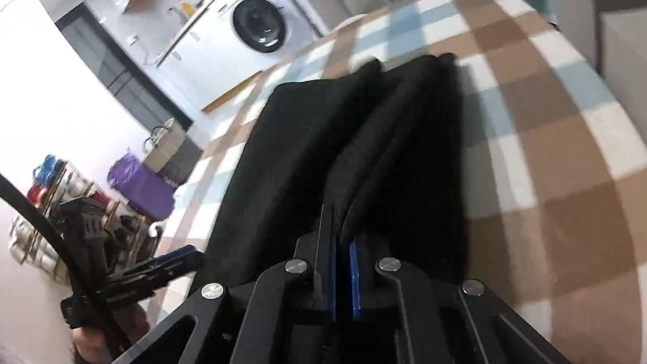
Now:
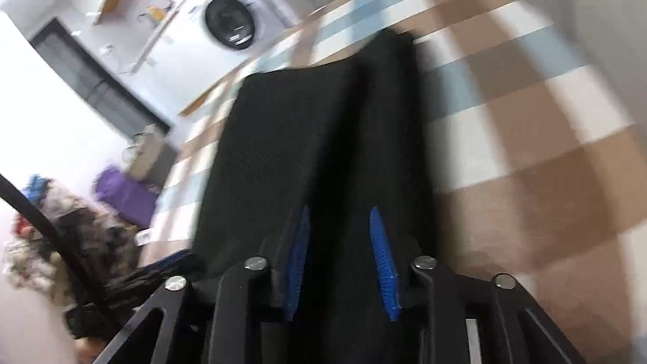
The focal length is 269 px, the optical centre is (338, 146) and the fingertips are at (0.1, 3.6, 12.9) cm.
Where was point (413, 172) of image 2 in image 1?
[446, 195]
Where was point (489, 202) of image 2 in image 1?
[517, 231]
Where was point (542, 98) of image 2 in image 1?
[574, 132]
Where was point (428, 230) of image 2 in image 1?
[458, 255]
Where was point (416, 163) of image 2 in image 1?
[450, 187]
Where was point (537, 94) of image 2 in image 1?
[568, 128]
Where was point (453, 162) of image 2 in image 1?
[485, 189]
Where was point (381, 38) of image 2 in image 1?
[419, 59]
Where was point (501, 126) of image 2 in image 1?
[532, 157]
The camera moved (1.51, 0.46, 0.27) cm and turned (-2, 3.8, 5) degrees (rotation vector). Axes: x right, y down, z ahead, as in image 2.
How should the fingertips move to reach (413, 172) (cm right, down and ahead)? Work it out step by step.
Same point in image 1: (446, 195)
Lens distortion: too large to triangulate
Depth by eye ≈ 16.8 cm
Right of the camera = (x − centre x) × depth / focal length = (413 − 338) × 16.8 / 269 = 4.7 cm
Down from the camera = (y − centre y) × depth / focal length = (172 − 146) × 16.8 / 269 = 1.6 cm
Offset = (right, down, depth) − fingertips = (4.7, 1.6, 16.8) − (0.1, 3.6, 12.9) = (4.6, -2.0, 3.9) cm
Between the fingers? no
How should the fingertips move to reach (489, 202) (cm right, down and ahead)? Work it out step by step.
Same point in image 1: (517, 231)
Lens distortion: too large to triangulate
Depth by eye ≈ 14.0 cm
Right of the camera ≈ 9.0 cm
Down from the camera ≈ 3.3 cm
Offset = (right, down, depth) − fingertips = (9.0, 3.3, 14.0) − (0.1, 3.6, 12.9) = (8.9, -0.3, 1.1) cm
Between the fingers? no
